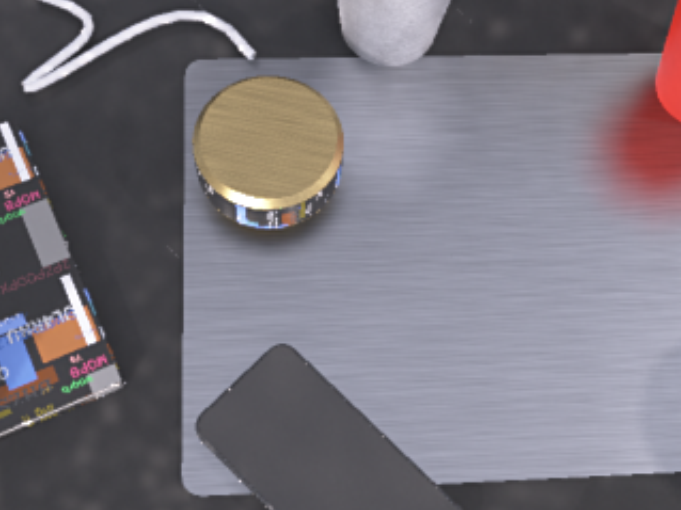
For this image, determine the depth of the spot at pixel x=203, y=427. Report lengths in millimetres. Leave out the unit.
581
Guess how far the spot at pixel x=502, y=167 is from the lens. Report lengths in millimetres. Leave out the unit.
655
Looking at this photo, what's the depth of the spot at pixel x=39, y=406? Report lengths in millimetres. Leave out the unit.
582
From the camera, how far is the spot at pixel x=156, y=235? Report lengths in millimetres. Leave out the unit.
633
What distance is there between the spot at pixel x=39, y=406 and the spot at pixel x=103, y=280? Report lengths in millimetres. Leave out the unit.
80
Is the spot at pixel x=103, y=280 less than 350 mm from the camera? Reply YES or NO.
NO
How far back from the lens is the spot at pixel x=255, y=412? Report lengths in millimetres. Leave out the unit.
585
